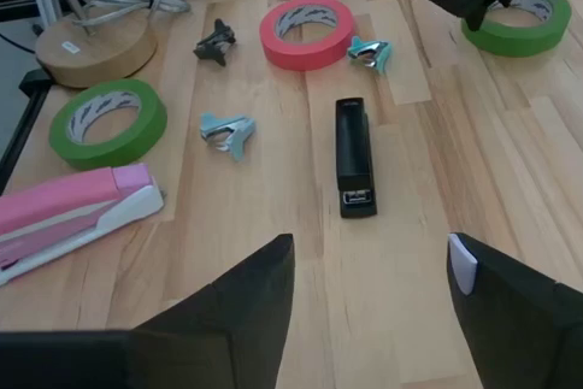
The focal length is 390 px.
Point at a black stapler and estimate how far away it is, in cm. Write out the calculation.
Position in the image: (353, 137)
Endpoints: (336, 159), (370, 156)
Size in the image = √((370 − 336)² + (159 − 156)²) = 34 px
Physical size ≈ 2.9 cm
Depth = focal length × physical size ÷ size in the image = 390 × 2.9 ÷ 34 = 33.3 cm
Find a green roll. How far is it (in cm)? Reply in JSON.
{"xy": [119, 94], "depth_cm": 45.6}
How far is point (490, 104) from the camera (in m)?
0.415
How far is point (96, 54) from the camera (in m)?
0.477
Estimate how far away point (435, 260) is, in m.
0.324
